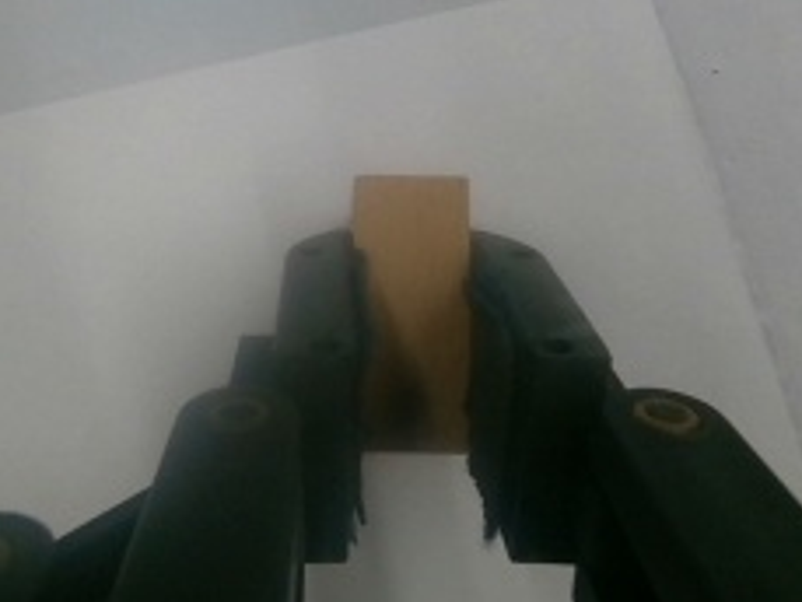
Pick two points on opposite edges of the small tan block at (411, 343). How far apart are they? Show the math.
Actual span: about 3.4 cm
Opposite edges: (411, 176), (411, 449)
Span in the image = 449 - 176 = 273 px
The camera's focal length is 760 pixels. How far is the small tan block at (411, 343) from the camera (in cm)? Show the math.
Distance = focal length * actual span / span in the image = 760 * 3.4 / 273 = 9.5 cm
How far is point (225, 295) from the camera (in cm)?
11.8
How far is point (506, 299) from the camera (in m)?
0.09
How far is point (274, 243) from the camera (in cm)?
12.0
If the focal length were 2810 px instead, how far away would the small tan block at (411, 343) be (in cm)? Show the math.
Distance = focal length * actual span / span in the image = 2810 * 3.4 / 273 = 35.0 cm
